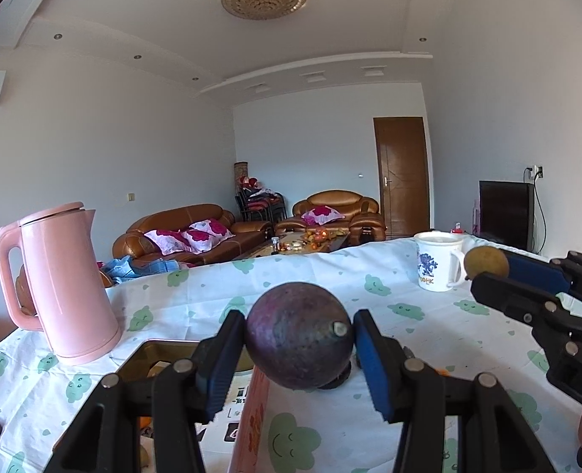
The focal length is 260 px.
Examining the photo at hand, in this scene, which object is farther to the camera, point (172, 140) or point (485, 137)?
point (172, 140)

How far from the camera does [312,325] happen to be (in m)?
0.096

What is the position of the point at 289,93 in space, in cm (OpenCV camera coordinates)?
(-4.1, -265.1, 427.2)

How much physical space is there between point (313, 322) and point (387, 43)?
154.86 inches

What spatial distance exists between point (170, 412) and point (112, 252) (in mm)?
2887

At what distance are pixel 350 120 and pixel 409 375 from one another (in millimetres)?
4624

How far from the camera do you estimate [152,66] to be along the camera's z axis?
2481mm

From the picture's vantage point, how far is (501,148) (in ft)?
5.005

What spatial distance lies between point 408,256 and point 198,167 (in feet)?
12.443

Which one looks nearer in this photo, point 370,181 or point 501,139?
point 501,139

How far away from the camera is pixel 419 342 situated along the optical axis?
27.7 cm

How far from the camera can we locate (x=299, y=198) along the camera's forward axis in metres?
4.561

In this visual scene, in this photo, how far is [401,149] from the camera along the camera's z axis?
3.948 m

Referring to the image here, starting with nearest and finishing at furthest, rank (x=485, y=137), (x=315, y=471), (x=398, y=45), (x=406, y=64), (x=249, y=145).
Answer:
(x=315, y=471), (x=485, y=137), (x=398, y=45), (x=406, y=64), (x=249, y=145)

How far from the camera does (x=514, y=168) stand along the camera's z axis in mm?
1371

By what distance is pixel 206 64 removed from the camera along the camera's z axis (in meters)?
2.905

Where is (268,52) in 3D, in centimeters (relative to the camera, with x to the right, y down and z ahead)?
(-32.6, -254.0, 288.8)

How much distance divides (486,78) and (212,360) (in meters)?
2.665

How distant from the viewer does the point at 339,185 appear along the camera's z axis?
4.334 meters

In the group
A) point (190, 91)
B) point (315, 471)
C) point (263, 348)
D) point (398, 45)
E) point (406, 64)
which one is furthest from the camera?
point (190, 91)

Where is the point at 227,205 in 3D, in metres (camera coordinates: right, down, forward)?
(-1.118, -0.552, 4.422)

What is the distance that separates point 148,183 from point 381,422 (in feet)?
10.891

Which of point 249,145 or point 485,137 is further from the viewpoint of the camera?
point 249,145
